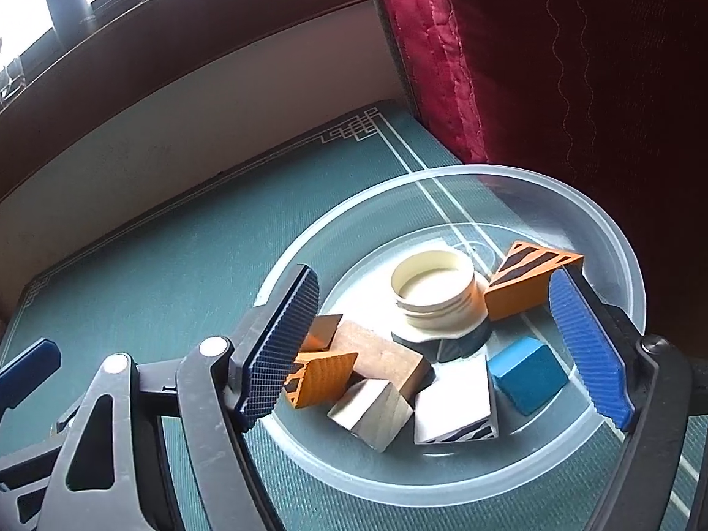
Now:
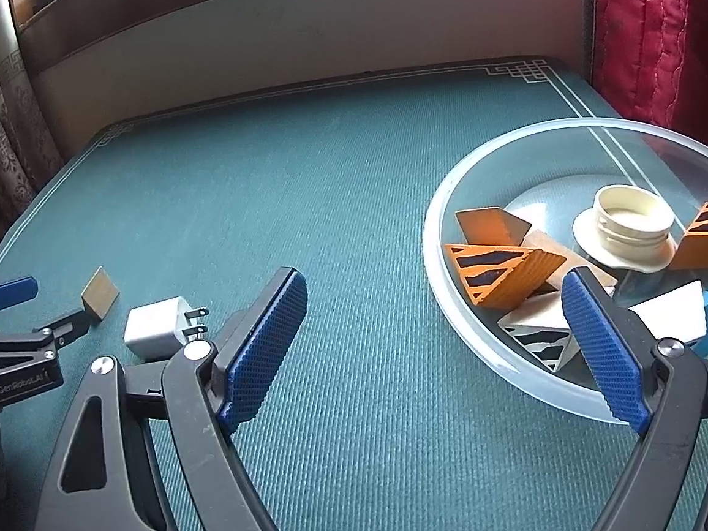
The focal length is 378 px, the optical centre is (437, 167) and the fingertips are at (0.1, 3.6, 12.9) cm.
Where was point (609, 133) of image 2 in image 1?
[421, 184]
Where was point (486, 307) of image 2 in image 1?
[311, 407]
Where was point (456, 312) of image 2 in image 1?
[277, 423]
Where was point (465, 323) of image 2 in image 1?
[284, 433]
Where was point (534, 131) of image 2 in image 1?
[348, 207]
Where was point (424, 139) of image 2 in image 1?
[262, 238]
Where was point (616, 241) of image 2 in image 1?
[414, 318]
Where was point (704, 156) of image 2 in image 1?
[518, 179]
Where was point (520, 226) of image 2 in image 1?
[328, 323]
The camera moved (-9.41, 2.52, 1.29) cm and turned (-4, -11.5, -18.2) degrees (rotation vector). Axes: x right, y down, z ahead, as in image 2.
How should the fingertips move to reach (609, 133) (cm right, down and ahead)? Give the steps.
In image 1: (421, 184)
Lens distortion: too large to triangulate
Estimated depth ~ 27.4 cm
Right of the camera ~ 13.5 cm
Down from the camera ~ -2.7 cm
From the fingertips = (right, down, depth) - fingertips = (13.5, -2.7, 27.4) - (0.1, 3.6, 12.9) = (13.4, -6.3, 14.5) cm
Would the fingertips close on that exact spot? no
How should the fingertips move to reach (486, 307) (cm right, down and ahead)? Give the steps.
In image 1: (311, 407)
Lens distortion: too large to triangulate
Estimated depth ~ 17.1 cm
Right of the camera ~ 2.4 cm
Down from the camera ~ 6.7 cm
From the fingertips = (right, down, depth) - fingertips = (2.4, 6.7, 17.1) - (0.1, 3.6, 12.9) = (2.3, 3.1, 4.2) cm
Would the fingertips close on that exact spot? no
